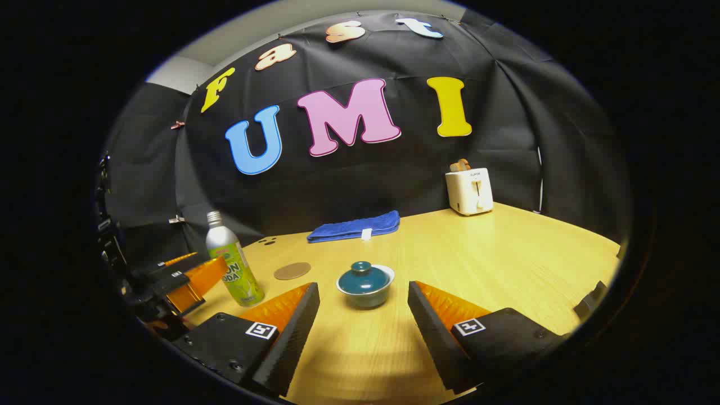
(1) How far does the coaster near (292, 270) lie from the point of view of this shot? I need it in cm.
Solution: 39.6 centimeters
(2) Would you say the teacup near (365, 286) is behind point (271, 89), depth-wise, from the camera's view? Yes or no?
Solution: no
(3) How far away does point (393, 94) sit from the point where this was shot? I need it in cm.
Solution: 58.6 centimeters
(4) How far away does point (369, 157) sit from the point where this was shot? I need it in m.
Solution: 0.713 meters
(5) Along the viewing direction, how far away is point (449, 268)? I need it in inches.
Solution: 10.9 inches
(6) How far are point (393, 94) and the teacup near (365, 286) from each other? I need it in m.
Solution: 0.748 meters
